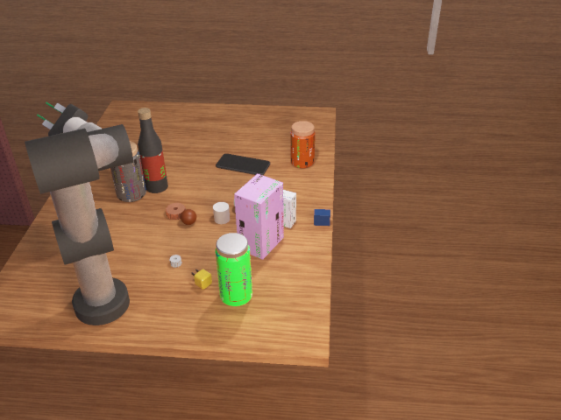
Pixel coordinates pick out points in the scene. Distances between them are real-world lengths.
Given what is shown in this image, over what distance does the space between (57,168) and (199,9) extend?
4.123 metres

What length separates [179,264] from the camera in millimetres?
1365

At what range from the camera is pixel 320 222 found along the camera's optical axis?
147.0cm

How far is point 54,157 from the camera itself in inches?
36.33

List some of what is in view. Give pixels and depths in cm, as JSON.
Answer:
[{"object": "jar", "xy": [302, 144], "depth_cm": 162.0}]

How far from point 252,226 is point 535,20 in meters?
3.987

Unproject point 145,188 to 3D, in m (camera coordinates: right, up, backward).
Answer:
(-0.360, 0.057, -1.599)

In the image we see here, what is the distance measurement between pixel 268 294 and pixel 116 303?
1.047ft

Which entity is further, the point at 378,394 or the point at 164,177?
the point at 378,394

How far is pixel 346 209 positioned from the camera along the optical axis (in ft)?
8.856

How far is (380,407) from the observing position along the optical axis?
6.226 ft

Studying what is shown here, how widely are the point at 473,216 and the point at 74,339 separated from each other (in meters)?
1.939

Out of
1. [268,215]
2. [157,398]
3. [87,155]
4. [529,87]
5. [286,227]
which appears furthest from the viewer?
[529,87]

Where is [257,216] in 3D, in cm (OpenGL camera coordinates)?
(-5.1, -1.4, -130.9)

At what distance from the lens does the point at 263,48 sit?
4123 millimetres

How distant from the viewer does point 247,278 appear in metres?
1.231

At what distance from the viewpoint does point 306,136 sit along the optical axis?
161.0 centimetres

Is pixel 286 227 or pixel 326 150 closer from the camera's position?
pixel 286 227
